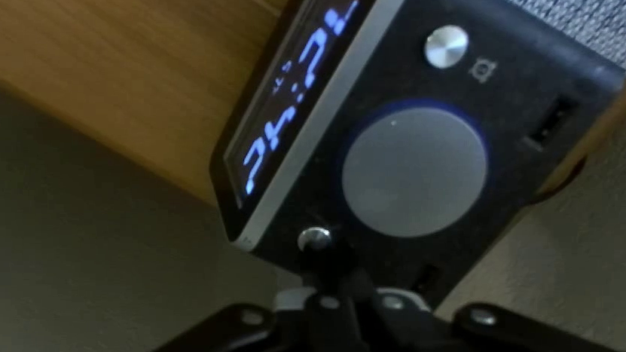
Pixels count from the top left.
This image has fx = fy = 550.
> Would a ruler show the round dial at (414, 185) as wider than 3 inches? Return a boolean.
false
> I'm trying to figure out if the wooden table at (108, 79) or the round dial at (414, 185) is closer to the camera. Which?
the round dial
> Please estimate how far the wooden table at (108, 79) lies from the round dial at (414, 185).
125 millimeters
